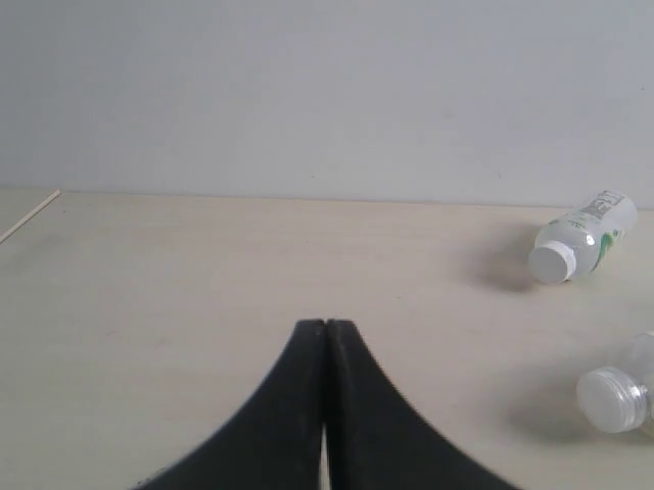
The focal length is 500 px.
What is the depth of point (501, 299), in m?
0.50
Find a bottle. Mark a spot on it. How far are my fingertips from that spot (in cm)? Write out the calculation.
Where the fingertips would meet: pixel (332, 356), depth: about 12.0 cm
Bottle: pixel (570, 245), depth: about 49.7 cm
Forward = object depth - fingertip depth = 49.7 - 12.0 = 37.7 cm
Right of the fingertips: about 23.9 cm
Down from the fingertips: about -0.9 cm
Straight-line distance = sqrt(forward^2 + right^2 + down^2) = sqrt(37.7^2 + 23.9^2 + (-0.9)^2) = 44.6 cm
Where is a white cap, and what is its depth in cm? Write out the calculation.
Pixel: (553, 260)
Edges: (552, 241), (552, 283)
Span in the image = 283 - 241 = 42 px
Actual span: about 4.1 cm
Depth = focal length * actual span / span in the image = 500 * 4.1 / 42 = 48.8 cm
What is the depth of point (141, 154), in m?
0.68
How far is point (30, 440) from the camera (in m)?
0.35
